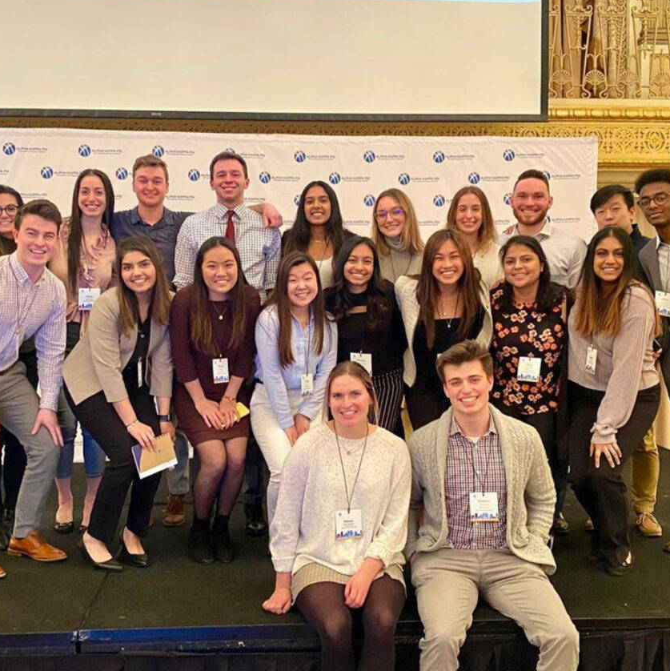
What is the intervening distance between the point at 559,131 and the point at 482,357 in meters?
3.85

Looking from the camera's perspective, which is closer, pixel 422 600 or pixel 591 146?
pixel 422 600

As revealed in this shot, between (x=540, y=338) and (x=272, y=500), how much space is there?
1171 mm

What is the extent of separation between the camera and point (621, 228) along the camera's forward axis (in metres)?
2.69

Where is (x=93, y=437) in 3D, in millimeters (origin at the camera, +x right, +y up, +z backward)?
(-904, -383, -2776)

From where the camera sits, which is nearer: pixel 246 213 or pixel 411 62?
pixel 246 213

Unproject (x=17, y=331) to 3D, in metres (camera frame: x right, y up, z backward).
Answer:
(-1.14, 0.01, -2.68)

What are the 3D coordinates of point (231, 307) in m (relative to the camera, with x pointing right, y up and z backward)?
(-0.40, 0.11, -2.84)

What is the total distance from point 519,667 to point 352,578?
0.61m

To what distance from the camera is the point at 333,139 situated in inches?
204

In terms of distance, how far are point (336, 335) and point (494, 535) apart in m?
0.99

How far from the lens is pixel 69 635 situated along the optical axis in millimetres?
2204

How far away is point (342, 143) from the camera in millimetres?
5202

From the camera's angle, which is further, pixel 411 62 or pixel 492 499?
pixel 411 62

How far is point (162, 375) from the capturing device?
280 centimetres

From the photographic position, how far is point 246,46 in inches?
205

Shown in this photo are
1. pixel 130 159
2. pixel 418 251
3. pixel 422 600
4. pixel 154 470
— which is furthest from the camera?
pixel 130 159

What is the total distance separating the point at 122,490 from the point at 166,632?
2.06 feet

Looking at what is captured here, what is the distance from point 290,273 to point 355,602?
1198mm

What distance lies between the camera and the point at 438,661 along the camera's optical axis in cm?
203

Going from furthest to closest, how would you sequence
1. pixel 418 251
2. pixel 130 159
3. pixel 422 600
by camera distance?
1. pixel 130 159
2. pixel 418 251
3. pixel 422 600

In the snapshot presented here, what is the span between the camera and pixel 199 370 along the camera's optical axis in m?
2.82

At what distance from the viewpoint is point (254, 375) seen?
2.90 meters
